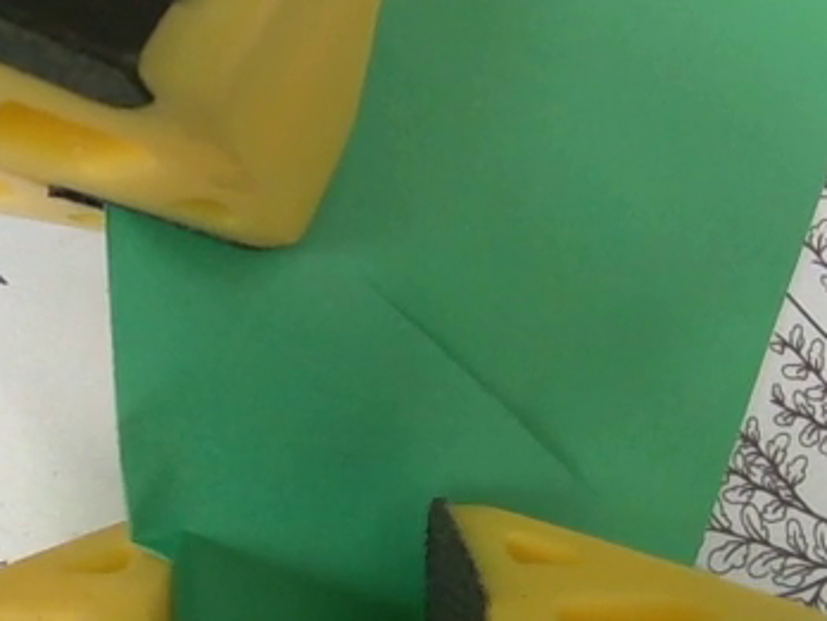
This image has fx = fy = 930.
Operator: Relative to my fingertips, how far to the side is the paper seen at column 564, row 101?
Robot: Right 3.4 cm
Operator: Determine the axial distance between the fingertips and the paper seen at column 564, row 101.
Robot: ~4.9 cm
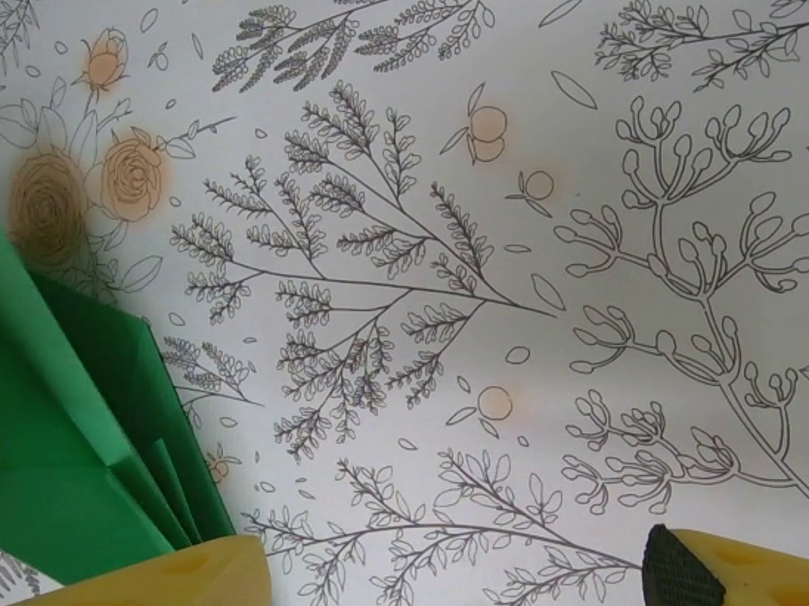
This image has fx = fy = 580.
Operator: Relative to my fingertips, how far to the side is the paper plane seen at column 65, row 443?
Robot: Left 11.1 cm
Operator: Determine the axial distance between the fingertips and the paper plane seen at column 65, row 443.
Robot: ~6.6 cm
